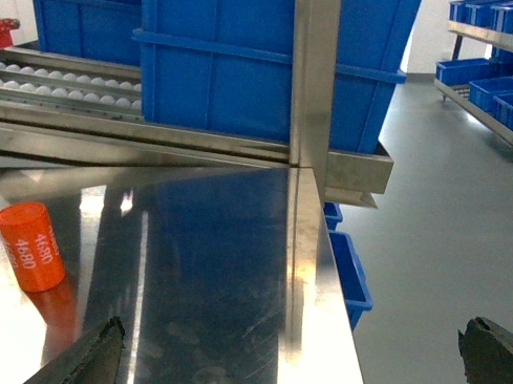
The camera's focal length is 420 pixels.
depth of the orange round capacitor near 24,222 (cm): 39
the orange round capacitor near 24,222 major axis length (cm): 9
